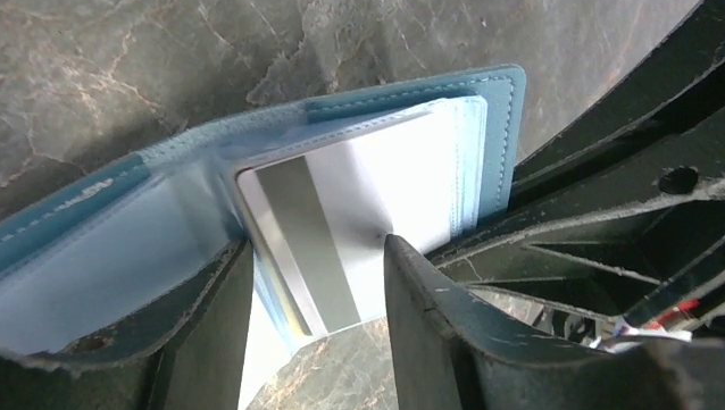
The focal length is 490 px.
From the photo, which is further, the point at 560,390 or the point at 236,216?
the point at 236,216

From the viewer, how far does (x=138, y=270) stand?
0.386ft

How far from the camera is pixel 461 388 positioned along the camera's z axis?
0.214 feet

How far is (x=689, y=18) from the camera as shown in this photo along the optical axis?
5.95 inches

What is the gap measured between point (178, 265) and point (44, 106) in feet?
0.165

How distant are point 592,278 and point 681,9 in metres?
0.369

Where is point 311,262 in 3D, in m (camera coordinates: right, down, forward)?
(-0.016, 0.017, 0.149)

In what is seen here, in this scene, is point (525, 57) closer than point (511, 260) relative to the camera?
No

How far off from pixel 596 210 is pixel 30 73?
153 mm

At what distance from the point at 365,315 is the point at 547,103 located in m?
0.188

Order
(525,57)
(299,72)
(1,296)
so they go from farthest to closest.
(525,57)
(299,72)
(1,296)

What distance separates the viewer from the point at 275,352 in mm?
174

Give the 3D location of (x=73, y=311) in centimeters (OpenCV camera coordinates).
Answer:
(-6.6, 2.4, 10.7)

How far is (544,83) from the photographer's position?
285 millimetres

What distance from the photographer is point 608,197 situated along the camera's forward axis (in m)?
0.148

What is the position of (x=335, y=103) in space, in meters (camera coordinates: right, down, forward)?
(-0.007, -0.026, 0.124)

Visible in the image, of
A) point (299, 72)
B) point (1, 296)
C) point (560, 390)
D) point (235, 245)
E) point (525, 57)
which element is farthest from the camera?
point (525, 57)

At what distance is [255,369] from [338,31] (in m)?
0.120

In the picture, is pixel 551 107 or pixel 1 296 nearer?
pixel 1 296

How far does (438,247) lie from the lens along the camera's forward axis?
163mm

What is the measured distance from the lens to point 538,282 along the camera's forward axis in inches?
7.05

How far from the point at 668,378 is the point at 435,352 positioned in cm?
4.8

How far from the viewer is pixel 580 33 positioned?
0.996 feet
